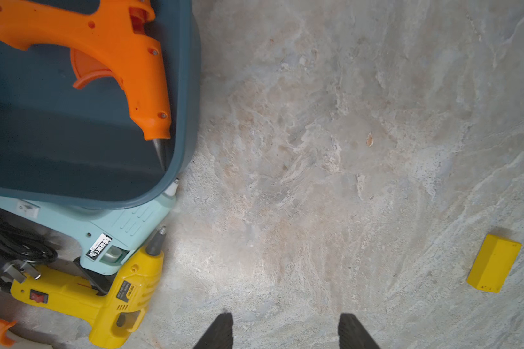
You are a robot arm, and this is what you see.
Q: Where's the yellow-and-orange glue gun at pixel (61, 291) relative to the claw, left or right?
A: Left
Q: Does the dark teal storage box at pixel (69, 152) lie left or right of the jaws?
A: Left
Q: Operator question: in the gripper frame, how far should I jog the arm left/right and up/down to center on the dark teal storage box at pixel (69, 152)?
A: Left 19.9 centimetres and up 3.7 centimetres
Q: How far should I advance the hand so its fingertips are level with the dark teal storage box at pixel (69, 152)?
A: 13.1 centimetres
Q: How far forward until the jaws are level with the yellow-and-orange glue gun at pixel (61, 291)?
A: 8.6 centimetres
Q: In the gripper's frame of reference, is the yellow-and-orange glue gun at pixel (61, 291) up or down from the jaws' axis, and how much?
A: Down 8.0 centimetres
